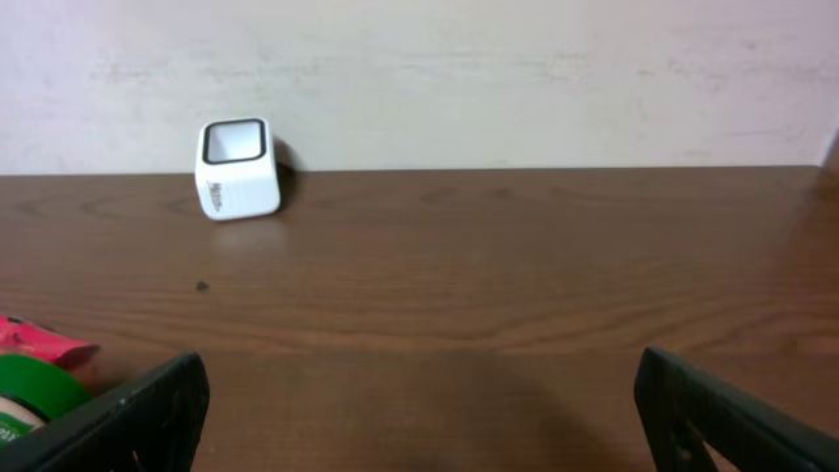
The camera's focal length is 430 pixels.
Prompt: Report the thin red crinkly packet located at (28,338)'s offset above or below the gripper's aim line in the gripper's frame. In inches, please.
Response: down: 5.2 inches

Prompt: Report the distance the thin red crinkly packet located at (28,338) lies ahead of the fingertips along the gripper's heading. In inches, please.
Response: about 7.1 inches

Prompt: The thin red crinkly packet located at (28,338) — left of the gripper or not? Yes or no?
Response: yes

